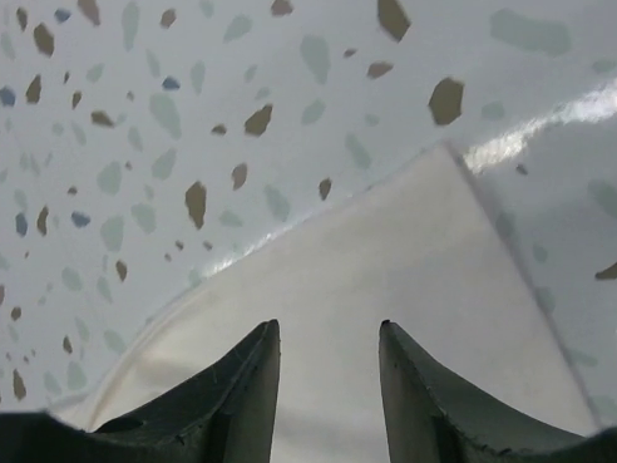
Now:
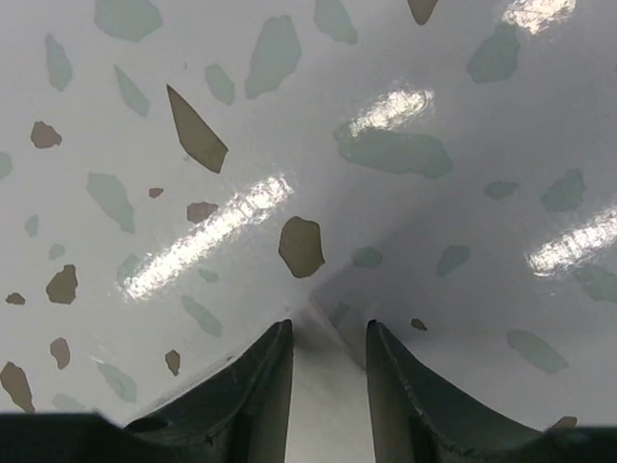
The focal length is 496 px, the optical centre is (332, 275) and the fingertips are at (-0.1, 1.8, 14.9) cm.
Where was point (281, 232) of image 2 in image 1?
[434, 89]
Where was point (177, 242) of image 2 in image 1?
[355, 92]
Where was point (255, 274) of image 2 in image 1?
[406, 120]
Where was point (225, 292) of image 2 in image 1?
[380, 134]
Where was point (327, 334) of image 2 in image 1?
[449, 173]
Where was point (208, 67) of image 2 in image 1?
out of view
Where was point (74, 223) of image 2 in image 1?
[282, 73]
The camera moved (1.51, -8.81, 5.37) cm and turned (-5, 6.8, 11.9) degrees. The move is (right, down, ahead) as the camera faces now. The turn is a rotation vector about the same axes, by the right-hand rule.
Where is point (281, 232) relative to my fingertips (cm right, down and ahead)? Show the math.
Match in image 1: (434, 89)
Lens distortion: small
Corrected for the turn = (434, 89) rotated by (5, -6.8, -11.9) degrees = (331, 29)
Shift in y = 29 - 232 = -203 px
Pixels from centre = 29 - 275 = -246 px
Depth = (focal length * move down - pixels from centre * move ahead) / shift = (496 * (-8.81) - (-246) * 5.37) / (-203) = (-4369.76 - (-1321.02)) / (-203) = -3048.74 / (-203) = 15.0 cm
Right of the camera = (x - centre x) * depth / focal length = (281 - 332) * 15.0 / 496 = -1.5 cm
Down from the camera = (y - centre y) * depth / focal length = (232 - 275) * 15.0 / 496 = -1.3 cm
Offset = (right, down, depth) - fingertips = (-1.5, -1.3, 15.0) - (-0.1, 1.8, 14.9) = (-1.4, -3.1, 0.1) cm
Is that point where the fingertips would close? no
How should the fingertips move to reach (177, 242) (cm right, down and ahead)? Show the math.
Match in image 1: (355, 92)
Lens distortion: small
Corrected for the turn = (355, 92) rotated by (5, -6.8, -11.9) degrees = (252, 45)
Shift in y = 45 - 242 = -197 px
Pixels from centre = 45 - 275 = -230 px
Depth = (focal length * move down - pixels from centre * move ahead) / shift = (496 * (-8.81) - (-230) * 5.37) / (-197) = (-4369.76 - (-1235.1)) / (-197) = -3134.66 / (-197) = 15.9 cm
Right of the camera = (x - centre x) * depth / focal length = (177 - 332) * 15.9 / 496 = -5.0 cm
Down from the camera = (y - centre y) * depth / focal length = (242 - 275) * 15.9 / 496 = -1.1 cm
Offset = (right, down, depth) - fingertips = (-5.0, -1.1, 15.9) - (-0.1, 1.8, 14.9) = (-4.9, -2.9, 1.0) cm
Is that point where the fingertips would close? no
